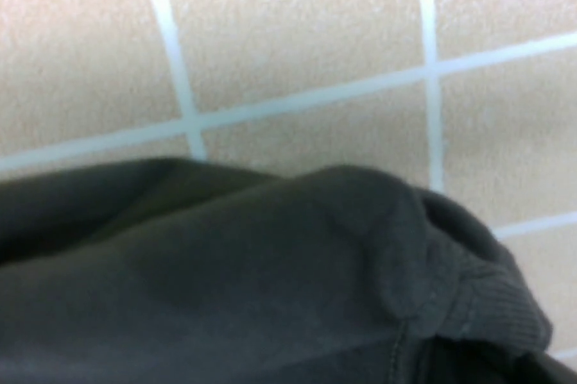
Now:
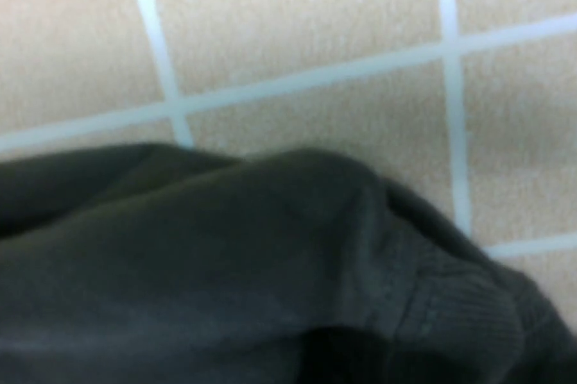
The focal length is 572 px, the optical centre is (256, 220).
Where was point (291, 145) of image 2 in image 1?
[295, 157]
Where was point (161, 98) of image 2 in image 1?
[178, 116]
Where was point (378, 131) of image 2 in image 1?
[371, 142]
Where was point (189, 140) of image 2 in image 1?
[203, 154]
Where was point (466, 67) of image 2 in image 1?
[444, 87]
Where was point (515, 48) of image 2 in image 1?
[482, 70]
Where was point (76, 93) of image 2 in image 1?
[94, 113]
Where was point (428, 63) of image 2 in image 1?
[413, 83]
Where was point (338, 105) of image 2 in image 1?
[337, 120]
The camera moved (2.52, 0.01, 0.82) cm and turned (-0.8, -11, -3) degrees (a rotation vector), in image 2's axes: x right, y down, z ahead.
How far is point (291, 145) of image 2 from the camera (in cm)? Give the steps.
Match in image 1: (295, 157)
Lens distortion: small
Without the rotation = (295, 157) rotated by (0.8, 11, 3) degrees = (412, 152)
Disparity in x = 412 - 291 = 121 px
Pixels from centre = 412 - 256 = 156 px
Depth = (focal length · move right - pixels from centre · move ahead) / disparity = (572 · 2.52 - 156 · 0.82) / 121 = (1441.44 - 127.92) / 121 = 1313.52 / 121 = 10.9 cm
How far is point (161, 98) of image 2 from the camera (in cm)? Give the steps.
Match in image 1: (178, 116)
Lens distortion: small
Without the rotation = (178, 116) rotated by (0.8, 11, 3) degrees = (294, 107)
Disparity in x = 294 - 161 = 133 px
Pixels from centre = 294 - 256 = 38 px
Depth = (focal length · move right - pixels from centre · move ahead) / disparity = (572 · 2.52 - 38 · 0.82) / 133 = (1441.44 - 31.16) / 133 = 1410.28 / 133 = 10.6 cm
